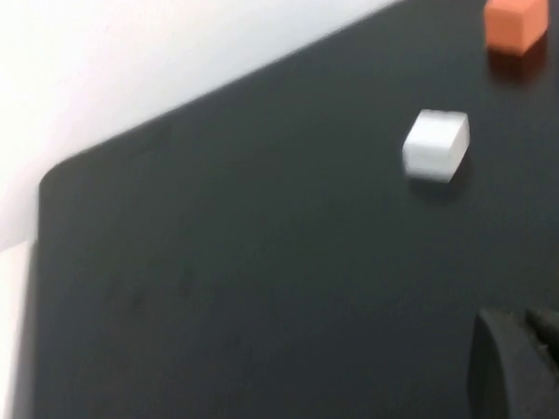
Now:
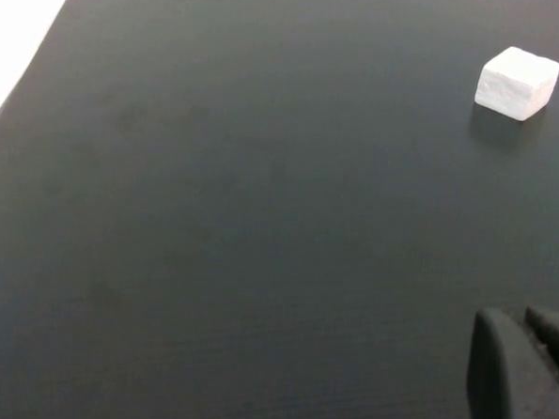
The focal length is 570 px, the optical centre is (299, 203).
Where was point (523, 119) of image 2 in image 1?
[452, 175]
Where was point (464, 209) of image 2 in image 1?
[431, 288]
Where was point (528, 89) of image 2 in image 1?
[445, 151]
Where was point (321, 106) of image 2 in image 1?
[288, 225]
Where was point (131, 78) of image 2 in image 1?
[125, 259]
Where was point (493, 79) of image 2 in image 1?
[415, 153]
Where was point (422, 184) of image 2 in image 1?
[391, 276]
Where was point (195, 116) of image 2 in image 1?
[191, 277]
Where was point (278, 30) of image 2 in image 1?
[226, 156]
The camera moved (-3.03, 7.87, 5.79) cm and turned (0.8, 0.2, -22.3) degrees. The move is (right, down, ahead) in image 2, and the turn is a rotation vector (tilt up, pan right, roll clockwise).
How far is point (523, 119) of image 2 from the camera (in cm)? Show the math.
Same point in image 1: (452, 175)
Lens distortion: small
Without the rotation = (452, 175) rotated by (-0.8, -0.2, 22.3) degrees = (448, 243)
Disparity in y = 243 − 119 = 124 px
Pixels from centre = 243 − 203 = 40 px
Depth = (focal length × move down − pixels from centre × move ahead) / disparity = (570 × 7.87 − 40 × 5.79) / 124 = (4485.9 − 231.6) / 124 = 4254.3 / 124 = 34.3 cm
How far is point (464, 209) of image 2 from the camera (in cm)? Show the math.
Same point in image 1: (431, 288)
Lens distortion: small
Without the rotation = (431, 288) rotated by (-0.8, -0.2, 22.3) degrees = (386, 339)
Disparity in y = 339 − 209 = 130 px
Pixels from centre = 339 − 203 = 136 px
Depth = (focal length × move down − pixels from centre × move ahead) / disparity = (570 × 7.87 − 136 × 5.79) / 130 = (4485.9 − 787.44) / 130 = 3698.46 / 130 = 28.4 cm
